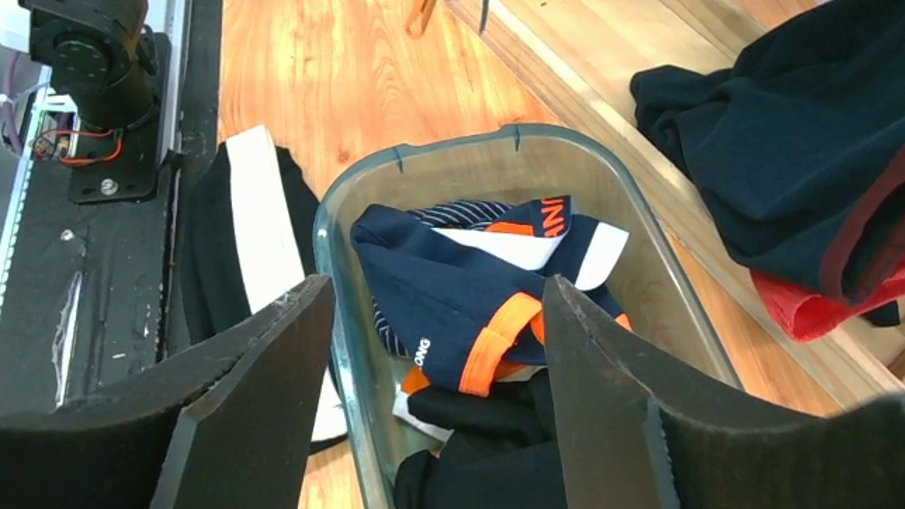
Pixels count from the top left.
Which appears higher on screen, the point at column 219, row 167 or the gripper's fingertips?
The point at column 219, row 167 is higher in the 2D image.
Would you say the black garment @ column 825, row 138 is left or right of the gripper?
Right, as far as I can tell.
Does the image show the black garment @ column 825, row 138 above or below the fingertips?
In the image, the black garment @ column 825, row 138 is above the fingertips.
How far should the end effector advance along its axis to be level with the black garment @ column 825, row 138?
About 26.3 cm.
